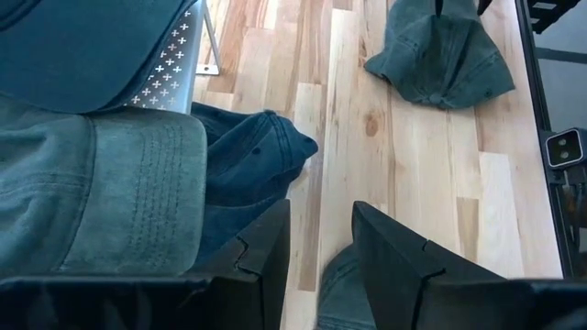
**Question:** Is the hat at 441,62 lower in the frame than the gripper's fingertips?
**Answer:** No

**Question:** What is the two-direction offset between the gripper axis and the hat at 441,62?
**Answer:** Right: 0.199 m; up: 0.052 m

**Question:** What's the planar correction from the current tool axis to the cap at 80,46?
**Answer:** Left: 0.158 m; up: 0.065 m

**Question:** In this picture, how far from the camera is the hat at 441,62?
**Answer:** 0.424 m

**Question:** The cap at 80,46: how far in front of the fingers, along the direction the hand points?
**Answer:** 0.120 m

